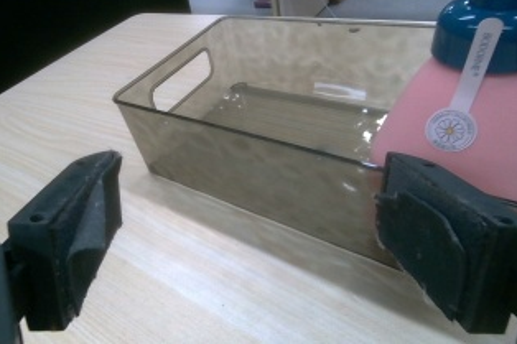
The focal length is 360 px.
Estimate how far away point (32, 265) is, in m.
0.065
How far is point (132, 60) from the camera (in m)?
0.513
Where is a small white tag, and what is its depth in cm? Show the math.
Position in the image: (451, 125)
Edge pixels: (441, 148), (496, 45)
Size in pixels = √((496 - 441)² + (148 - 45)²) = 117 px
Actual size ≈ 4.2 cm
Distance from the camera = focal length · actual size / size in pixels = 360 · 4.2 / 117 = 12.9 cm
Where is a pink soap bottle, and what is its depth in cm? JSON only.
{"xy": [473, 117], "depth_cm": 13.6}
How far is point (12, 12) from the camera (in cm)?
101.1
